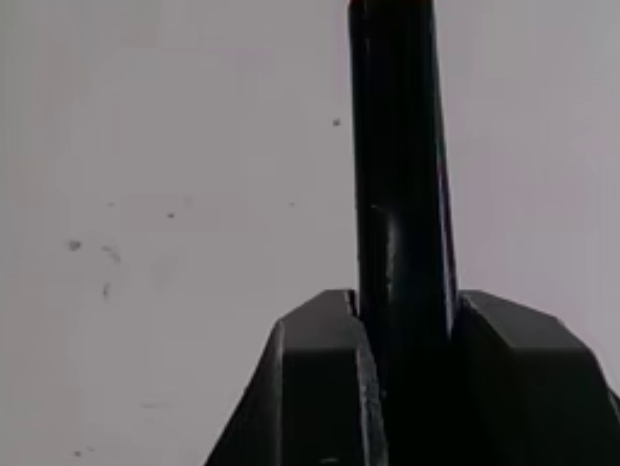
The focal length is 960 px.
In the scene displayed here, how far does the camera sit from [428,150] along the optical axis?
0.096 meters

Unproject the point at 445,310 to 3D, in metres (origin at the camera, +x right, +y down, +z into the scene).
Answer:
(0.013, 0.007, 0.090)

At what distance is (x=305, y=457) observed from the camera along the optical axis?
0.215 feet

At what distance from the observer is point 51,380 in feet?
0.562

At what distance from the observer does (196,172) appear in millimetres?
197

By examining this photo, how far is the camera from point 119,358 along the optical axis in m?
0.177

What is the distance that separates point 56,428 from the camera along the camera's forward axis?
16.8 cm

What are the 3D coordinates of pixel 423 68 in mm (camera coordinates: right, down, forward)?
(12, -17, 99)

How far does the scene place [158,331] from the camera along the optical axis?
0.181 meters

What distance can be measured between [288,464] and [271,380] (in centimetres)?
1.1

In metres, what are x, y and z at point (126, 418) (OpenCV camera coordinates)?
(-0.034, 0.034, 0.173)

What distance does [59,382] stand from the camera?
0.563ft

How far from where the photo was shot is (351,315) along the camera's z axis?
0.299 feet
